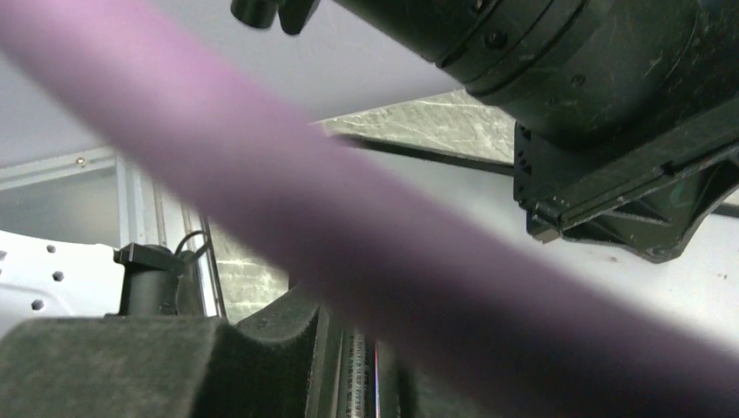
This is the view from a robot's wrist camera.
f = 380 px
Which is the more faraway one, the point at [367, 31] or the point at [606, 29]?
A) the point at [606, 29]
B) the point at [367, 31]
B) the point at [367, 31]
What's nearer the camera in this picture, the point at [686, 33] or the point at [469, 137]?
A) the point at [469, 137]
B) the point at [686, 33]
B) the point at [686, 33]
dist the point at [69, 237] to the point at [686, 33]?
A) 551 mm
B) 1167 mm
A) 551 mm
